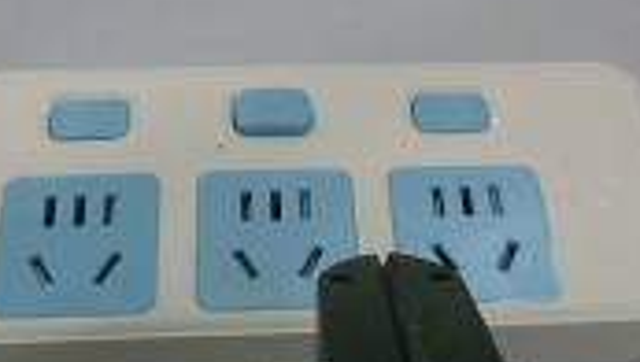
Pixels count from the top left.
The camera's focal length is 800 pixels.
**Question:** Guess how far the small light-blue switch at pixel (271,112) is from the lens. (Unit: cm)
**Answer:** Depth: 18.7 cm.

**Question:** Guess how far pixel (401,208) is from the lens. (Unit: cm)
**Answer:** Depth: 17.7 cm.

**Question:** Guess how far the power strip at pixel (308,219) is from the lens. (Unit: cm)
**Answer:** Depth: 17.4 cm.

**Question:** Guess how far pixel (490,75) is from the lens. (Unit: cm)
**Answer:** Depth: 20.1 cm.

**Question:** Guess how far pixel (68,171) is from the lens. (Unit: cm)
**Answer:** Depth: 17.8 cm.

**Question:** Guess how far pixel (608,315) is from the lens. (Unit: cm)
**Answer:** Depth: 16.7 cm.

